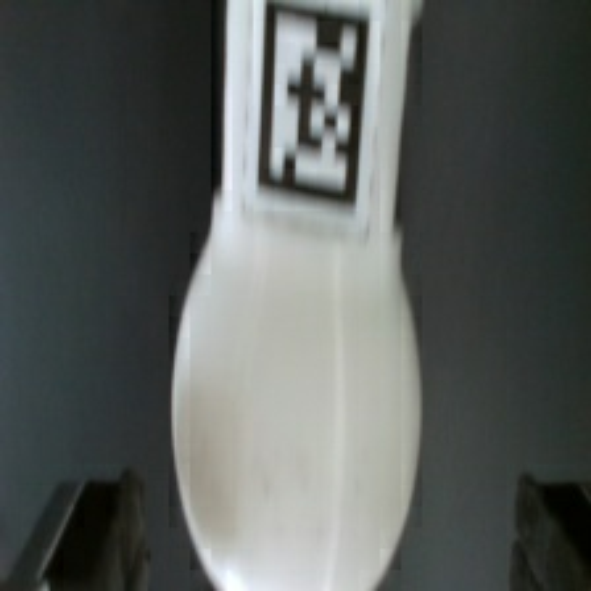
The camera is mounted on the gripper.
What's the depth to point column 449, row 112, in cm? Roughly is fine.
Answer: 13 cm
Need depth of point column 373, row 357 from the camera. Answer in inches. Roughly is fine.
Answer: 3 in
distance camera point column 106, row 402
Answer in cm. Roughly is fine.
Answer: 13 cm
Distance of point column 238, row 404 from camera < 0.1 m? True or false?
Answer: true
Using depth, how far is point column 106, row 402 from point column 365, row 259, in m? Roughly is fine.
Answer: 0.09 m
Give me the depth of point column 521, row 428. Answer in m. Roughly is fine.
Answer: 0.15 m
